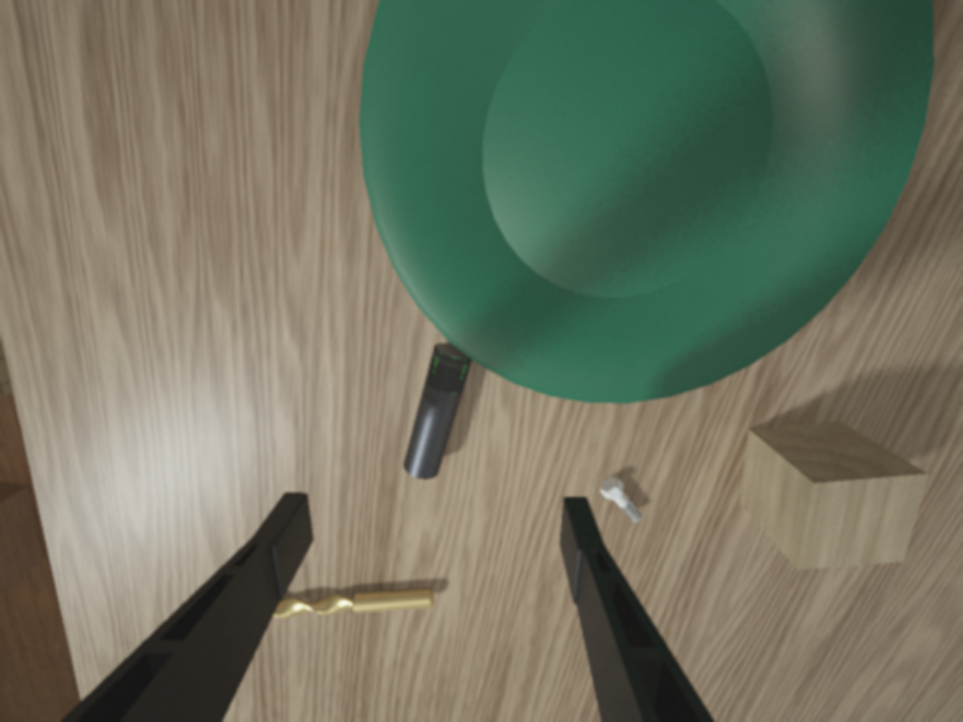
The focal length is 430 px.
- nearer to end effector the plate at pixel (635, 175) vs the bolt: The bolt
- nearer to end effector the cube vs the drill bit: The drill bit
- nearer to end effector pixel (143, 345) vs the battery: The battery
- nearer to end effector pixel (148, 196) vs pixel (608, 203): Pixel (608, 203)
